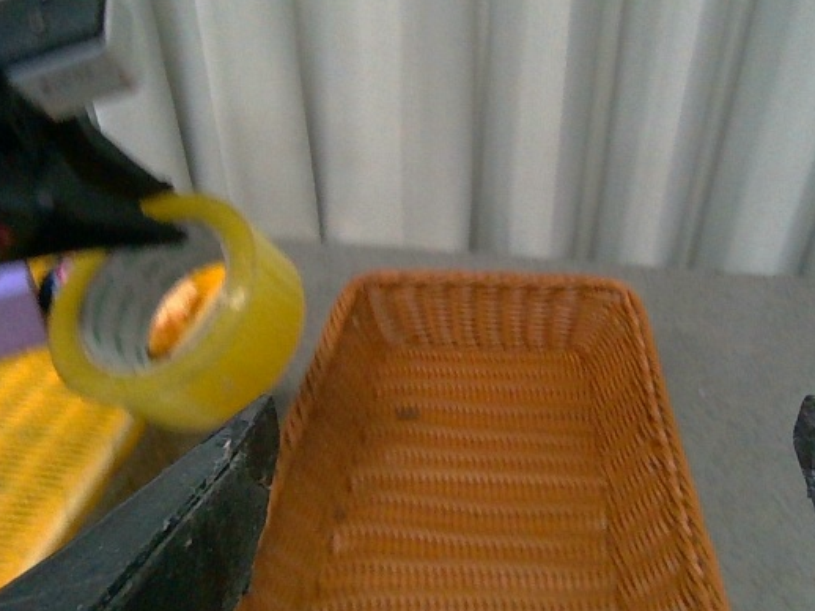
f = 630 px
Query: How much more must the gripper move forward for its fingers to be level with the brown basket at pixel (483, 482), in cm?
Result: Ignoring sideways offset, the brown basket at pixel (483, 482) is ahead of the fingertips along the gripper's pointing direction by 21.2 cm.
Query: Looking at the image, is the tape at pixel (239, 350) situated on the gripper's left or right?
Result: To center on the tape at pixel (239, 350), the arm must translate left.
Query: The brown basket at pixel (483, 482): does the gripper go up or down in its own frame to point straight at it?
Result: In the gripper's own frame, the vertical direction toward the brown basket at pixel (483, 482) is down.
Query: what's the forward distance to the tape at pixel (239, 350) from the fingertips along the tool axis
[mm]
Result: Ignoring sideways offset, the tape at pixel (239, 350) is ahead of the fingertips along the gripper's pointing direction by 144 mm.
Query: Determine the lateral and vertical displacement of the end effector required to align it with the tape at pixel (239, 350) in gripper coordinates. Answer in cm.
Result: To center the tape at pixel (239, 350) on the tool axis, the gripper moves 11.1 cm left and 9.8 cm down.
